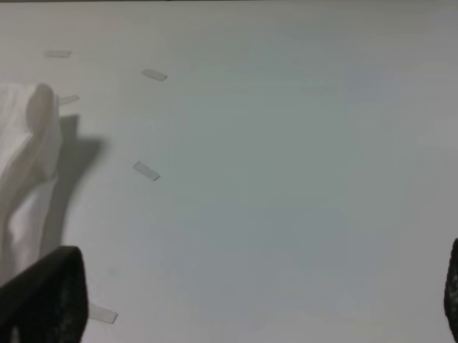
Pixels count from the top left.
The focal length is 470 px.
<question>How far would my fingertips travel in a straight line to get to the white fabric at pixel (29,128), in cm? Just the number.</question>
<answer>37.9</answer>
